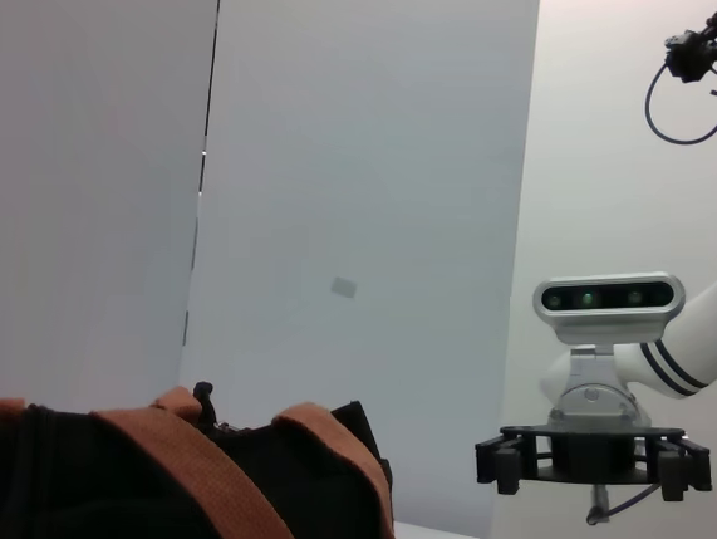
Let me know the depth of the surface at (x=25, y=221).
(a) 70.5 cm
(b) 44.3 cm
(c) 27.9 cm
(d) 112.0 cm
(a)
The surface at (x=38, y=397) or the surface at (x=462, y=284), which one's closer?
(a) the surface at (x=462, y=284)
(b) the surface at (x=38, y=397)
(b)
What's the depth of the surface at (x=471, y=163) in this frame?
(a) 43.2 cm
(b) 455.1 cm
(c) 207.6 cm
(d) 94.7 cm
(d)
